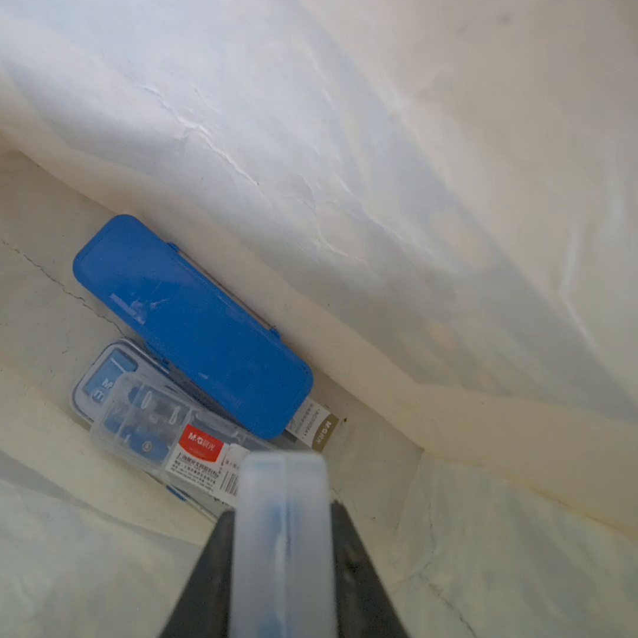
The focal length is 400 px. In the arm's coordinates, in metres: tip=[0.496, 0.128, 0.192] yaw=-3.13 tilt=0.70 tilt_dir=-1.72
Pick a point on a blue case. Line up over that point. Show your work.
Blue case: at (194, 330)
Spot straight below the gripper: (283, 527)
Gap right in the image ≈ -0.035 m
Gap up in the image ≈ 0.064 m
Image right, in the arm's axes = (cos(yaw), sin(yaw)) = (cos(-3.13), sin(-3.13)) = (-1.000, -0.012)
Image up, in the arm's axes = (-sin(yaw), cos(yaw)) = (0.012, -1.000)
Move = gap right * image right + gap up * image up = -0.035 * (-1.000, -0.012) + 0.064 * (0.012, -1.000) = (0.036, -0.064) m
Target = tip + move = (0.496, 0.128) + (0.036, -0.064) = (0.532, 0.064) m
Distance to move = sqrt(0.036^2 + (-0.064)^2) = 0.073 m
Lined up before moving (within 0.02 m)? 0.073 >= 0.02, so no
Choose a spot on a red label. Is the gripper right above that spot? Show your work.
Red label: at (201, 444)
Spot straight below the gripper: (283, 527)
Gap right in the image ≈ -0.028 m
Gap up in the image ≈ 0.004 m
Image right, in the arm's axes = (cos(yaw), sin(yaw)) = (cos(-3.13), sin(-3.13)) = (-1.000, -0.012)
Image up, in the arm's axes = (-sin(yaw), cos(yaw)) = (0.012, -1.000)
Move = gap right * image right + gap up * image up = -0.028 * (-1.000, -0.012) + 0.004 * (0.012, -1.000) = (0.028, -0.004) m
Target = tip + move = (0.496, 0.128) + (0.028, -0.004) = (0.524, 0.124) m
Distance to move = sqrt(0.028^2 + (-0.004)^2) = 0.028 m
Lined up (within 0.02 m)? 0.028 >= 0.02, so no
